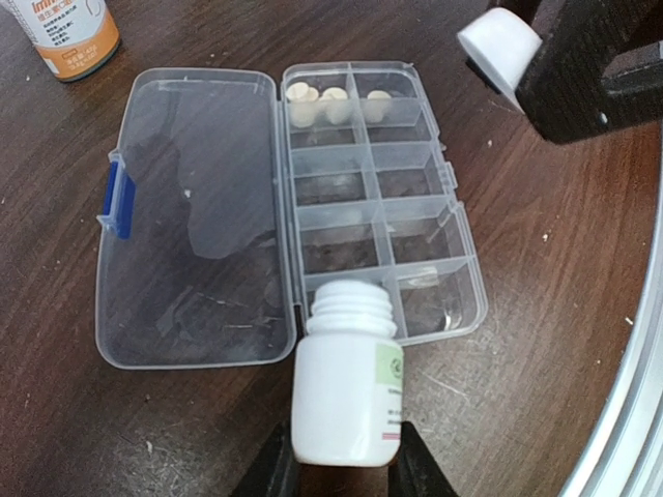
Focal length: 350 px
Before I do anything, I need to know how wide the small white labelled bottle located at <348, 362> is. Tell me briefly.
=> Around 2.6 cm across.
What's the camera's distance to the small white labelled bottle located at <348, 362>? Tell me briefly.
=> Roughly 7.9 cm.
What is the true 3D distance from the small white labelled bottle located at <348, 362> to the organiser located at <265, 199>? Tell me briefly.
=> My estimate is 8.7 cm.
